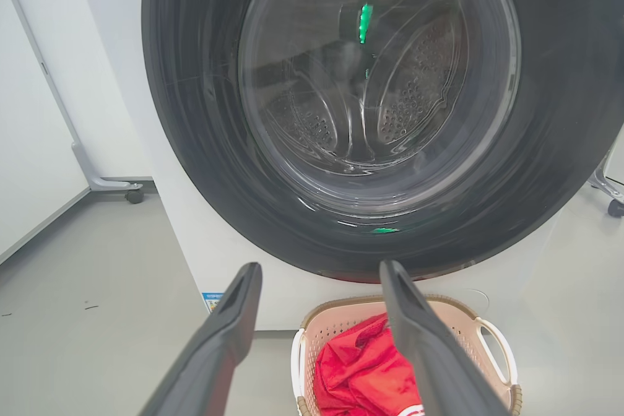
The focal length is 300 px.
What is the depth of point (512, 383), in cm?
36.3
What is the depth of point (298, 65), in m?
0.361
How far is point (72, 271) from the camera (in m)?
0.780
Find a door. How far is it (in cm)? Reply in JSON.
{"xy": [199, 154], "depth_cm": 35.8}
